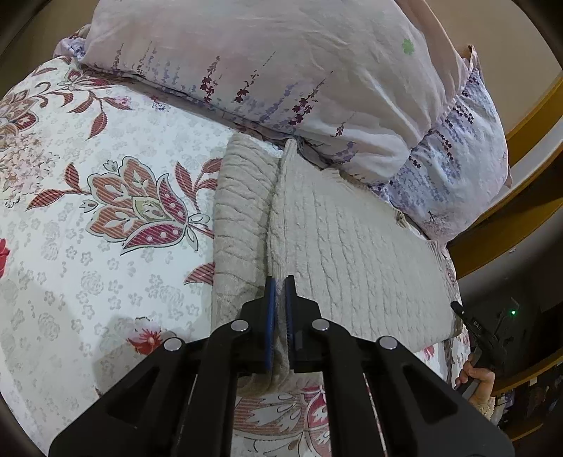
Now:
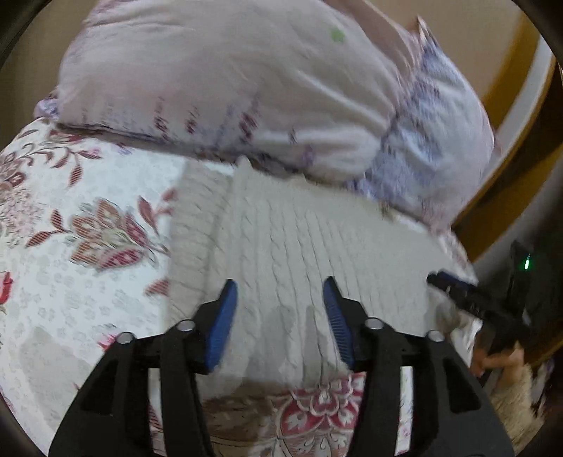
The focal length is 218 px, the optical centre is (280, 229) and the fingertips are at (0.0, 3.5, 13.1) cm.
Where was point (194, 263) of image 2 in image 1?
[245, 252]
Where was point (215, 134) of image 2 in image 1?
[265, 110]
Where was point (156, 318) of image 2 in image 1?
[198, 311]
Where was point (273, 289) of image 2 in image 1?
[324, 283]
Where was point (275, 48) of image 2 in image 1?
[351, 42]
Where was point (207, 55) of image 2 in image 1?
[282, 26]
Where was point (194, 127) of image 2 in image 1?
[244, 97]
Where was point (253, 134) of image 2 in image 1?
[304, 119]
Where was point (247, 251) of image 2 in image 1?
[300, 242]
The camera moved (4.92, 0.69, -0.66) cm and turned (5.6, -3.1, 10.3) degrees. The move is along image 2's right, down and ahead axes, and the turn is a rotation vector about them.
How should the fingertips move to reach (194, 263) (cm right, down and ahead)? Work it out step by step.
Match in image 1: (245, 252)
Lens distortion: small
With the camera's turn undone = (245, 252) rotated by (-5.6, 3.1, -10.3) degrees = (263, 278)
Disparity in x = 263 − 194 = 69 px
Pixels from centre = 263 − 280 = -17 px
Depth = (focal length × move right − pixels from centre × move ahead) ÷ disparity = (218 × 4.92 − (-17) × (-0.66)) ÷ 69 = (1072.56 − 11.22) ÷ 69 = 1061.34 ÷ 69 = 15.4 cm
Right of the camera ≈ -6.5 cm
Down from the camera ≈ 2.6 cm
From the fingertips = (right, down, depth) − fingertips = (-6.5, 2.6, 15.4) − (0.0, 3.5, 13.1) = (-6.5, -0.9, 2.3) cm
Would the fingertips close on that exact spot? no
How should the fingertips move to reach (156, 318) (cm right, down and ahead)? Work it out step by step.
Match in image 1: (198, 311)
Lens distortion: too large to triangulate
Depth by eye ≈ 11.4 cm
Right of the camera ≈ -8.0 cm
Down from the camera ≈ 5.7 cm
From the fingertips = (right, down, depth) − fingertips = (-8.0, 5.7, 11.4) − (0.0, 3.5, 13.1) = (-8.0, 2.2, -1.7) cm
Would the fingertips close on that exact spot? no
